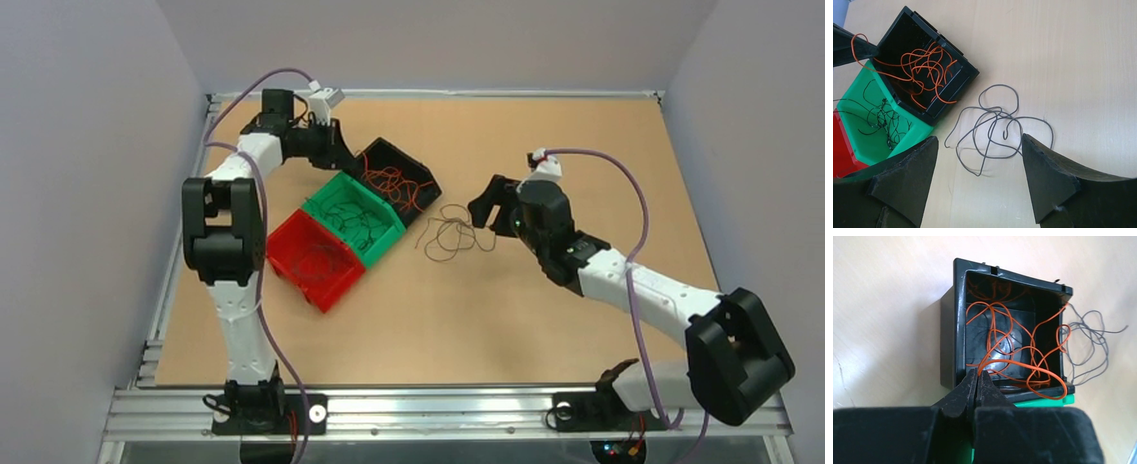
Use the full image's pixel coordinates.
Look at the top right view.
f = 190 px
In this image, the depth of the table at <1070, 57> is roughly 25.8 centimeters.
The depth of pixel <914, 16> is 30.0 centimeters.
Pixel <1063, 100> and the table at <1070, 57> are 6.1 centimeters apart.
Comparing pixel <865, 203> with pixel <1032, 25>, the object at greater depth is pixel <1032, 25>.
